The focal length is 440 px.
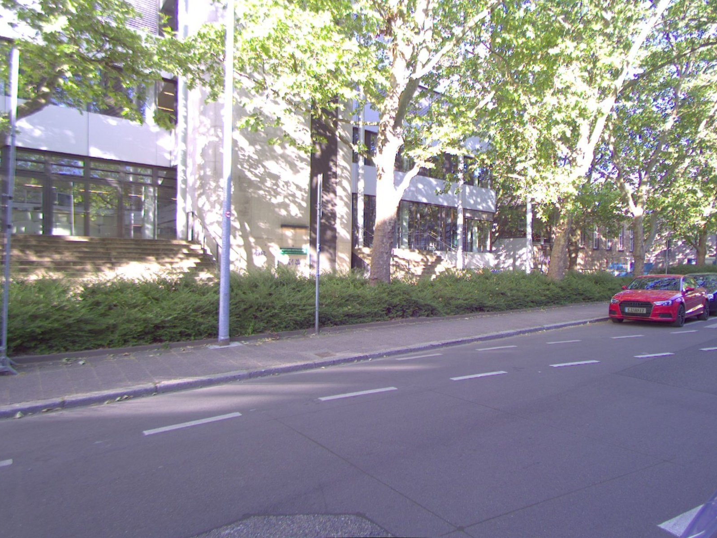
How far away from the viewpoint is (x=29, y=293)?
7.19m

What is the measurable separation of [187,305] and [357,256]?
13.1m

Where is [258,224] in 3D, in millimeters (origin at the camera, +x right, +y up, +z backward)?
(-3815, 1655, -17272)

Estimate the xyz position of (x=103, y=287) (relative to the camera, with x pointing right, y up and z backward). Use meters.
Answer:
(-4.61, -0.32, -8.29)

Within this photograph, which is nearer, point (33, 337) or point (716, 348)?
point (33, 337)

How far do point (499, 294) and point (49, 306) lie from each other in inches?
458

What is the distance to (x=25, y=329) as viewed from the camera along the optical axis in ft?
21.7

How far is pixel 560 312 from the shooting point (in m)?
13.8

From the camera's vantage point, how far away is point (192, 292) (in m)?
9.19

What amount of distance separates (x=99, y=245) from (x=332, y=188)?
9027mm

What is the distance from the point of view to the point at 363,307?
1042cm

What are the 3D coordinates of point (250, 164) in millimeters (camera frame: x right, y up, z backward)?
(-4068, 3816, -17043)

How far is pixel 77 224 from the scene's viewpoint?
20.7m

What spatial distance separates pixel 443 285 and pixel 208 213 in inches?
363

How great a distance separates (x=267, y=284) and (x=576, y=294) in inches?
482

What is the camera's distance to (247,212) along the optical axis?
17.0m

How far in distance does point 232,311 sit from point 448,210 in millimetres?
30048

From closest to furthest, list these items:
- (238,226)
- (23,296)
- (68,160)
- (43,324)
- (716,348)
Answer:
(43,324)
(23,296)
(716,348)
(238,226)
(68,160)

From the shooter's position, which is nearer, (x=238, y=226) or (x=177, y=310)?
(x=177, y=310)

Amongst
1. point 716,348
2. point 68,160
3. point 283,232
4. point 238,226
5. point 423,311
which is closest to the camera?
point 716,348

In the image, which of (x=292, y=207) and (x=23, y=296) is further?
(x=292, y=207)

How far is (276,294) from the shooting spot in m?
9.72

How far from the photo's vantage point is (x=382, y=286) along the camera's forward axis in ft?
36.8
